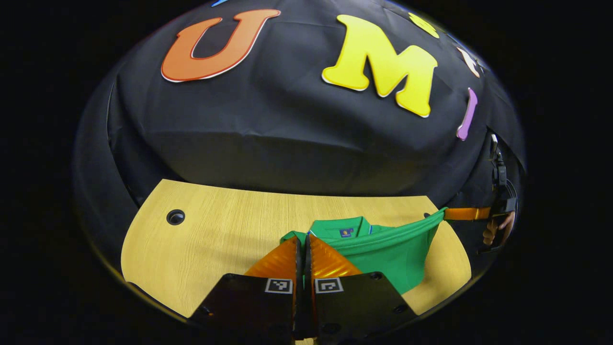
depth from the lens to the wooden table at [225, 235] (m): 0.261
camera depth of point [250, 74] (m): 0.234
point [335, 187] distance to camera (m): 0.453
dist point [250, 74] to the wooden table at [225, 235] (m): 0.379
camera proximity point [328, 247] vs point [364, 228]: point [328, 247]
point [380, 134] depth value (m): 0.351
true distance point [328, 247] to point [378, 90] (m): 0.378
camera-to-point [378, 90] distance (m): 0.285
